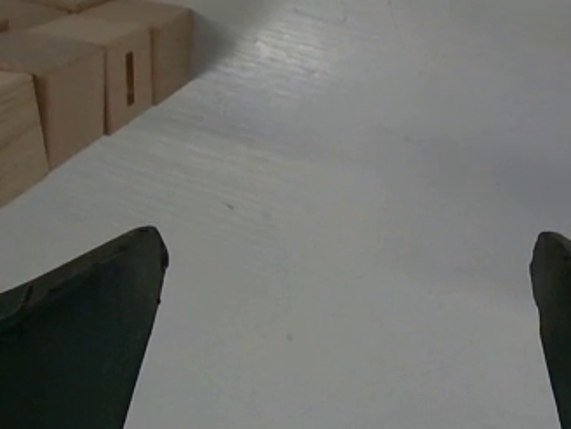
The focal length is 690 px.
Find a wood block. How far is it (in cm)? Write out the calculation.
Location: (67, 67)
Endpoints: (4, 34), (101, 133)
Apparent span = √((101 − 4)² + (133 − 34)²) = 139 px
True span ≈ 3.9 cm
Depth = focal length × true span / apparent span = 690 × 3.9 / 139 = 19.4 cm
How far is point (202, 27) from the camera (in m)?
0.26
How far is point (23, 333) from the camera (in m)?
0.09
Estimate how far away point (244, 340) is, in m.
0.32
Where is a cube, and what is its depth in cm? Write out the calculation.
Location: (124, 40)
Endpoints: (76, 16), (149, 108)
Apparent span = √((149 − 76)² + (108 − 16)²) = 117 px
True span ≈ 3.7 cm
Depth = focal length × true span / apparent span = 690 × 3.7 / 117 = 21.8 cm
